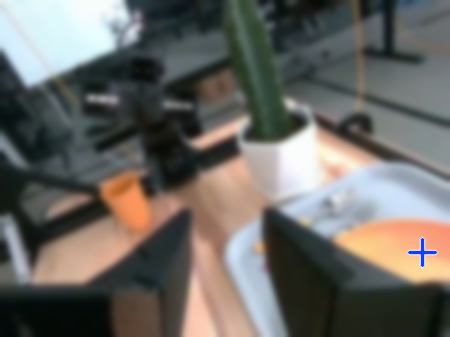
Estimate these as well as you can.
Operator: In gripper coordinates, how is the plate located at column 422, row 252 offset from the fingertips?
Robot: right 0.278 metres, then down 0.186 metres, then forward 0.235 metres
